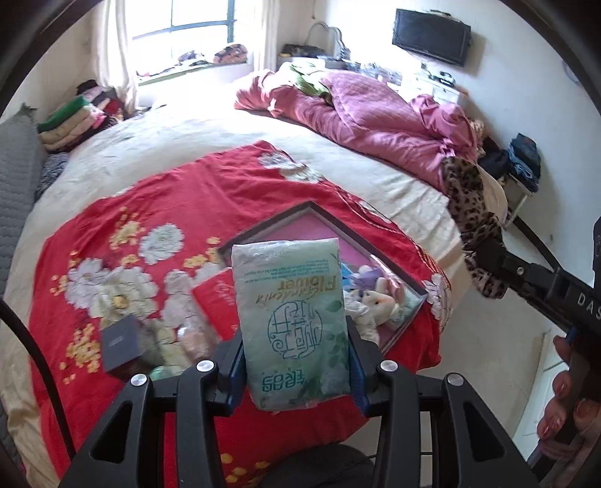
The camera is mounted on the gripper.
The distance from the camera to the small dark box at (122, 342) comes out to 0.24m.
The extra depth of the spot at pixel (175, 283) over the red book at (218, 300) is 0.10m.
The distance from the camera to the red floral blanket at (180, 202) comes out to 0.50m.
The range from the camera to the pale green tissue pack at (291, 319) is 0.09m.
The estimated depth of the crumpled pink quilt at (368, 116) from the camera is 0.70m.
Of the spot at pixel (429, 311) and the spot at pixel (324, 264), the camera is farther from the spot at pixel (429, 311).
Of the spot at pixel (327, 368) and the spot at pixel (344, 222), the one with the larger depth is the spot at pixel (344, 222).
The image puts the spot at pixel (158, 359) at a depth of 0.27m.
